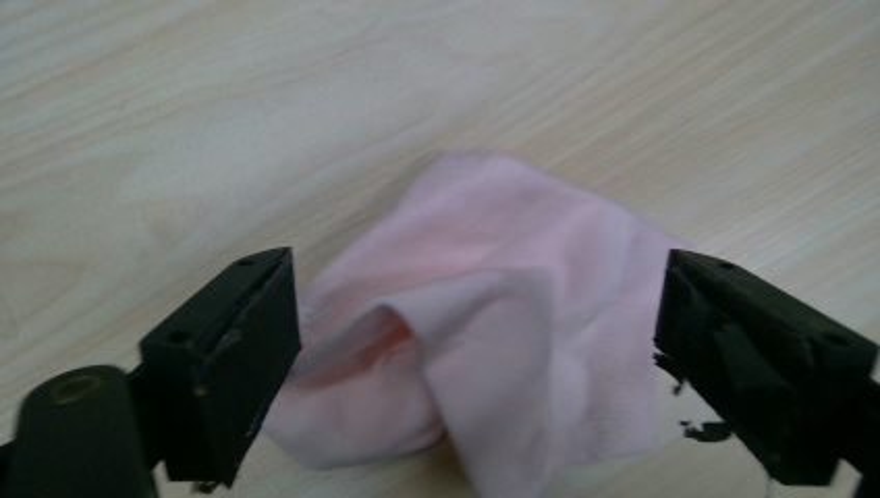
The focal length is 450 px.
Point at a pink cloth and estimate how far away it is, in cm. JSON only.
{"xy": [480, 310], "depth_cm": 12.3}
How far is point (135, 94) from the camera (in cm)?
12.9
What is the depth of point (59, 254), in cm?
12.6
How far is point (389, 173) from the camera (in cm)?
13.4
